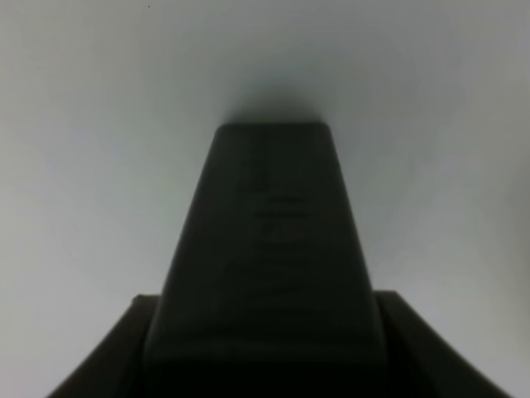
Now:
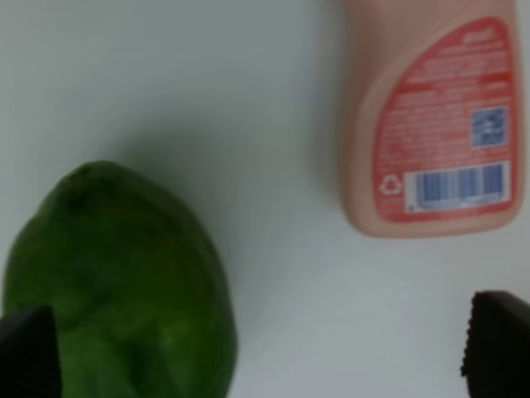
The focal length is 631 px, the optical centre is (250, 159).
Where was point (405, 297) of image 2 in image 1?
out of view
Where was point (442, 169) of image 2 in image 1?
out of view
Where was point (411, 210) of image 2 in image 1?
out of view
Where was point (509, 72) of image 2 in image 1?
out of view
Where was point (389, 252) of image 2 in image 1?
out of view
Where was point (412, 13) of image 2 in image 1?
out of view
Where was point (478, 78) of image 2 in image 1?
out of view
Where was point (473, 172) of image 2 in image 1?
out of view
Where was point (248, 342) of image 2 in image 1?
out of view
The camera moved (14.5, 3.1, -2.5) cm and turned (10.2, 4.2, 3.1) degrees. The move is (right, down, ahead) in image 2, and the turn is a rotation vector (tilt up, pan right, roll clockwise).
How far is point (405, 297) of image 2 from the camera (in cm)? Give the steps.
Same point in image 1: out of view, so can't triangulate
Depth by eye ≈ 21.6 cm
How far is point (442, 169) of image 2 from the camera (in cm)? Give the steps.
Same point in image 1: out of view, so can't triangulate
Depth by eye ≈ 17.6 cm
